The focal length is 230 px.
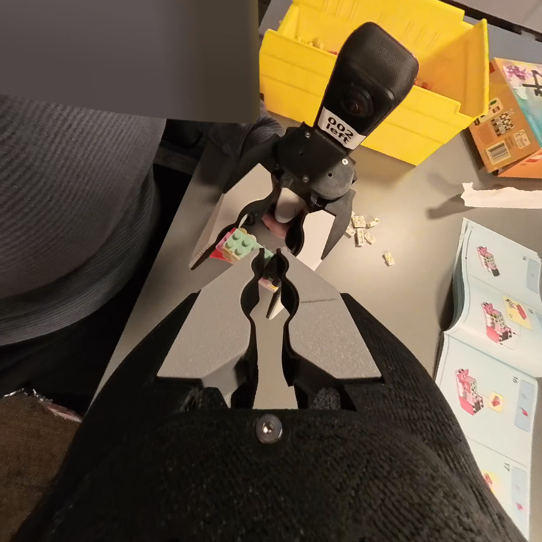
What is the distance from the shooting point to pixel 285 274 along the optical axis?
0.11 metres

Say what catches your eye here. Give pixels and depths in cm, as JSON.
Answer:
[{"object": "open instruction booklet", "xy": [498, 322], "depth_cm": 27.4}, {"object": "white paper scrap", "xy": [498, 196], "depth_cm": 35.8}, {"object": "yellow bin", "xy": [410, 117], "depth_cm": 30.1}, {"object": "cardboard box", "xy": [504, 126], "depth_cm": 36.1}]

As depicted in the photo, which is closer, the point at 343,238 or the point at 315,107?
the point at 343,238

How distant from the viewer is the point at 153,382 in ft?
0.21

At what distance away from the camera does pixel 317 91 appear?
12.14 inches

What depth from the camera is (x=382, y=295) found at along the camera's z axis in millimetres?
292

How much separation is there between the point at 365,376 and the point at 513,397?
35.5 centimetres

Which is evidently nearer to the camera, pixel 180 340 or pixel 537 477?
pixel 180 340

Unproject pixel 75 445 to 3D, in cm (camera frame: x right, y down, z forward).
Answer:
(-4.4, 3.9, 5.1)

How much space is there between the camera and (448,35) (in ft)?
1.17

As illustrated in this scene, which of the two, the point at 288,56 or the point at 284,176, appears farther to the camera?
the point at 288,56

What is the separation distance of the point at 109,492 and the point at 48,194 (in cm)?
19.4

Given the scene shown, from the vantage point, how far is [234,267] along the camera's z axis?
0.11m

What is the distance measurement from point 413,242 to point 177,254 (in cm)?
32.0

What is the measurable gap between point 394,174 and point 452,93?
14.5 cm

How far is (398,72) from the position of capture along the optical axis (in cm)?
12.1

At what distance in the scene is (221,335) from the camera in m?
0.08

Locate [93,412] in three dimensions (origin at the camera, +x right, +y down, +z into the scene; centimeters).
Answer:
(-4.5, 3.5, 5.7)
